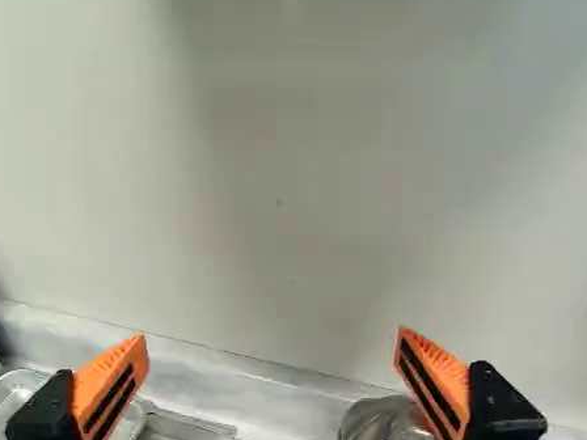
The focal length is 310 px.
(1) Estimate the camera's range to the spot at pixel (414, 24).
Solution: 206 millimeters.
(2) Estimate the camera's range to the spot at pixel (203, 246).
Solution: 304 millimeters.
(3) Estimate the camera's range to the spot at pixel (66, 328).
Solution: 384 millimeters.
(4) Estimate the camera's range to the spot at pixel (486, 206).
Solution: 239 millimeters.
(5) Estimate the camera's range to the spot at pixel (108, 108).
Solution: 263 millimeters.
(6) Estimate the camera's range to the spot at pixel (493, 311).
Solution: 272 millimeters.
